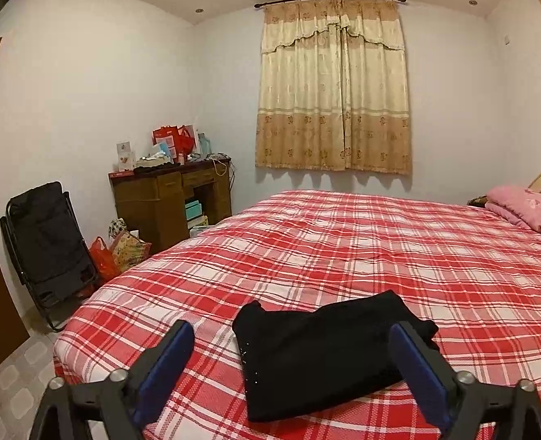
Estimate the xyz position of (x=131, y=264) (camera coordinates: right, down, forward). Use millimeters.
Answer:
(-1070, 309, 1712)

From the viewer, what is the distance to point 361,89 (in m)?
2.07

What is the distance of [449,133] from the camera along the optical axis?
6.169 feet

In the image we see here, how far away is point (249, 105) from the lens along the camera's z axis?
8.365ft

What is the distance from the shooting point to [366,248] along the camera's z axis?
68.1 centimetres

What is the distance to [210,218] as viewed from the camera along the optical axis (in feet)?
8.48

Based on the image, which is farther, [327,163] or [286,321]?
[327,163]

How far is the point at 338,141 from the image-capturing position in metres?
2.23

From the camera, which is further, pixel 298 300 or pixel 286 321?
pixel 298 300

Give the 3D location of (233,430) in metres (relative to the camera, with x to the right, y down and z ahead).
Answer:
(-0.047, 0.231, 0.207)

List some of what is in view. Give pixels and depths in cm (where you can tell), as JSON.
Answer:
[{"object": "wooden desk", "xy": [173, 202], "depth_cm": 194.9}, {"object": "red plaid bed", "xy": [411, 264], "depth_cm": 57.8}, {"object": "black folding chair", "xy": [50, 247]}, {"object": "pink folded blanket", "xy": [530, 210]}]

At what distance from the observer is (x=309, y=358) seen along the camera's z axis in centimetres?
27.1

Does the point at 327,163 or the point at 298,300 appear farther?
the point at 327,163

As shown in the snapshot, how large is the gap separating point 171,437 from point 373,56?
9.057 ft

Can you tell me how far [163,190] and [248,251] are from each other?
1.45 meters

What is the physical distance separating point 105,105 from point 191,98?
3.952 feet

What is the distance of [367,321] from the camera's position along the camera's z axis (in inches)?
12.72

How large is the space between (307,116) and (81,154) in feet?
6.74
